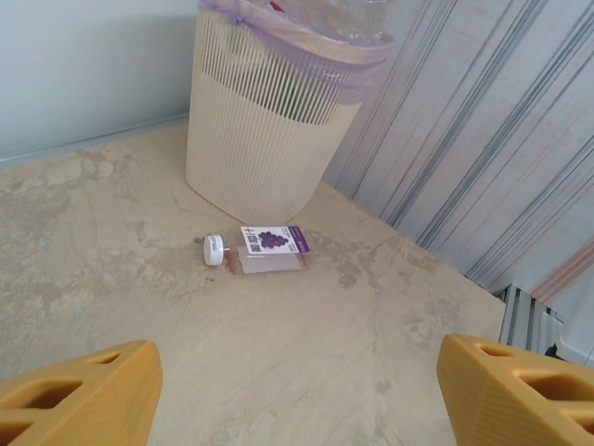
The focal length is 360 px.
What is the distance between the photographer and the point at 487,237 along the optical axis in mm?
684

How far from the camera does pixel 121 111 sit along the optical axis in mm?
730

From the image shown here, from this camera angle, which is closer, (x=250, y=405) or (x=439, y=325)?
(x=250, y=405)

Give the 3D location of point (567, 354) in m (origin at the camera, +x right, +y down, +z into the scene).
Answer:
(0.281, 0.137, 0.366)

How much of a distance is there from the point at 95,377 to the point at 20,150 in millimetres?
702

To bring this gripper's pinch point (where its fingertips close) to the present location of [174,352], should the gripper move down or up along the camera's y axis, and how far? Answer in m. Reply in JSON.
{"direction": "down", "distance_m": 0.108}

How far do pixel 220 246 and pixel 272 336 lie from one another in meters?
0.132

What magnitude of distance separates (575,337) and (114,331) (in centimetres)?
47.6

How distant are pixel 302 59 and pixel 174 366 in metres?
0.353

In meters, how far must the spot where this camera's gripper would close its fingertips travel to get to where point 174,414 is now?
0.314

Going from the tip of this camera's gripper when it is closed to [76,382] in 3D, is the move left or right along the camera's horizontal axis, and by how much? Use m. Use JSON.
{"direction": "left", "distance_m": 0.043}

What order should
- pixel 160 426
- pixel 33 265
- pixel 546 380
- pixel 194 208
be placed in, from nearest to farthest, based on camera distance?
pixel 546 380
pixel 160 426
pixel 33 265
pixel 194 208

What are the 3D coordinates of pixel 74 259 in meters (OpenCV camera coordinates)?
(-0.264, 0.047, 0.434)

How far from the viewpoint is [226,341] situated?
41.8cm

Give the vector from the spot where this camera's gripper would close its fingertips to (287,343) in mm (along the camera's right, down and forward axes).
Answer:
(-8, 116, 349)

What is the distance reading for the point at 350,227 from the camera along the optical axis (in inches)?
26.23

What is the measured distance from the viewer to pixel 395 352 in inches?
19.04

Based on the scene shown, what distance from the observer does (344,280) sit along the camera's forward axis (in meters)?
0.557

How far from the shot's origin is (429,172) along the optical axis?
699mm

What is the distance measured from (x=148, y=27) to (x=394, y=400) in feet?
2.414

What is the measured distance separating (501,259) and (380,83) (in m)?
0.408

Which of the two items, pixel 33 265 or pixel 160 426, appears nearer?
pixel 160 426

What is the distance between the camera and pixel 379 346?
0.483m

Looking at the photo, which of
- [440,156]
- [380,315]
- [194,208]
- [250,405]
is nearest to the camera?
[250,405]

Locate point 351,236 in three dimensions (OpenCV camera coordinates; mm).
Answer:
(103, 28, 645)

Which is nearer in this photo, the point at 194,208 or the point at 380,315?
the point at 380,315

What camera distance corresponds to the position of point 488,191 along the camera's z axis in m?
0.652
